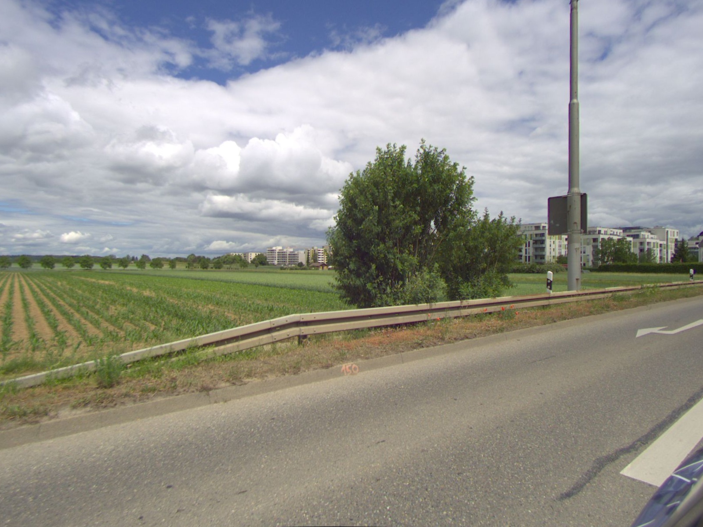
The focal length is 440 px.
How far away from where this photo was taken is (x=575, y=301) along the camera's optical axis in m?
12.6

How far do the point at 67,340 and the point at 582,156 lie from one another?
56.1 ft

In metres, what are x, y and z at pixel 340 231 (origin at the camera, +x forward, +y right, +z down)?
(8.18, -0.21, -0.58)

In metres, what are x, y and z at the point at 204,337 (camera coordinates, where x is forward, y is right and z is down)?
(14.85, -5.07, 2.47)

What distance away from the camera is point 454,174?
842 centimetres

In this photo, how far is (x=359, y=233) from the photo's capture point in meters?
8.34

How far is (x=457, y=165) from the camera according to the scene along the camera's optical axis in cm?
839

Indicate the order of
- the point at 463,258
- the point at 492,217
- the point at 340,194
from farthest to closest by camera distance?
1. the point at 492,217
2. the point at 463,258
3. the point at 340,194

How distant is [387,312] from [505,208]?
14.9ft

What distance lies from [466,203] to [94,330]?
50.1ft

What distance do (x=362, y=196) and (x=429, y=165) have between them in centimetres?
148

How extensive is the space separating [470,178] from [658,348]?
4.45 meters

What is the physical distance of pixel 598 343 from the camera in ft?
27.1

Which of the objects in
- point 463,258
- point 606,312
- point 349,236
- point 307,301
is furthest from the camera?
point 307,301

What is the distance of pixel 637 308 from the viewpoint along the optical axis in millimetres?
13597

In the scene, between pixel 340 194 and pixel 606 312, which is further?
pixel 606 312

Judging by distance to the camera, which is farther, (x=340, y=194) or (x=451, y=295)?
(x=451, y=295)

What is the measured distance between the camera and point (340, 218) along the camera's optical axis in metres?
8.74

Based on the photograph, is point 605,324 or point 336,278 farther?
point 605,324

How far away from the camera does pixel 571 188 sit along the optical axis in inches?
548

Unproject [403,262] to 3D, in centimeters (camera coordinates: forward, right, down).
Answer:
(824, 97, -2)

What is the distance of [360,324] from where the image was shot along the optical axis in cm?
714

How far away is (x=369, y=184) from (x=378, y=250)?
3.85 ft
